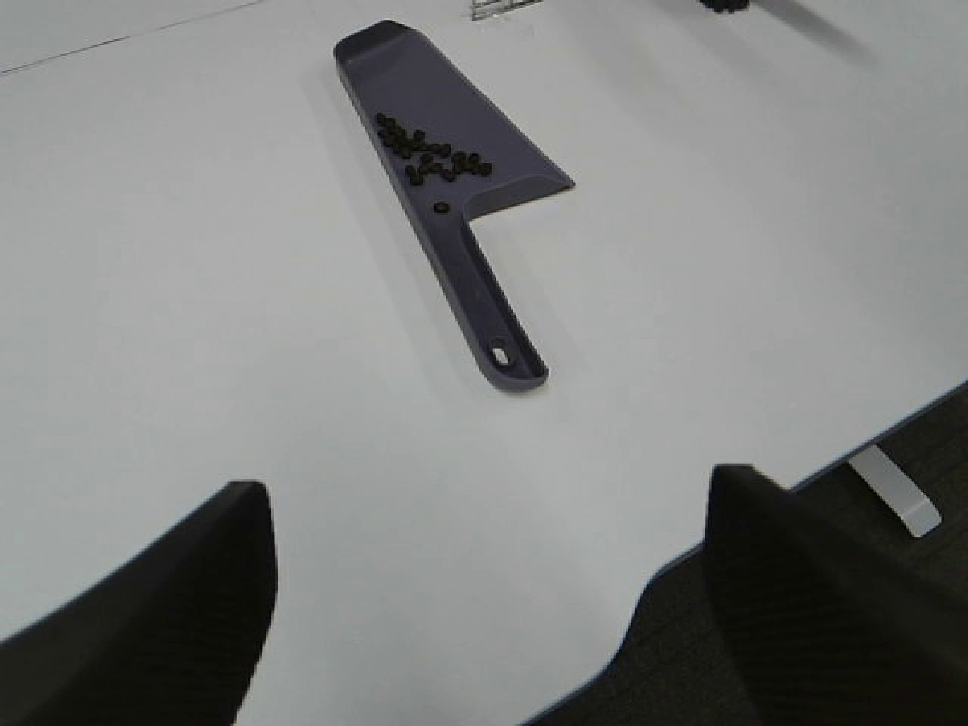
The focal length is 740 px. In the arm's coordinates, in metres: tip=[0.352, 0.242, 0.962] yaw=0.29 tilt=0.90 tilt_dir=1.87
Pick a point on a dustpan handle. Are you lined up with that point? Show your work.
Dustpan handle: pixel (493, 318)
Going straight down, the gripper lands at: (472, 681)
Offset right in the image ≈ 0.011 m
Offset up in the image ≈ 0.179 m
Image right, in the arm's axes = (cos(yaw), sin(yaw)) = (cos(0.29), sin(0.29)) = (0.958, 0.286)
Image up, in the arm's axes = (-sin(yaw), cos(yaw)) = (-0.286, 0.958)
Move = offset right × image right + offset up × image up = 0.011 × (0.958, 0.286) + 0.179 × (-0.286, 0.958) = (-0.041, 0.175) m
New position = tip + move = (0.352, 0.242) + (-0.041, 0.175) = (0.311, 0.417) m
Distance to move = √((-0.041)² + 0.175²) = 0.180 m
Lined up (within 0.02 m)? 0.180 ≥ 0.02, so no
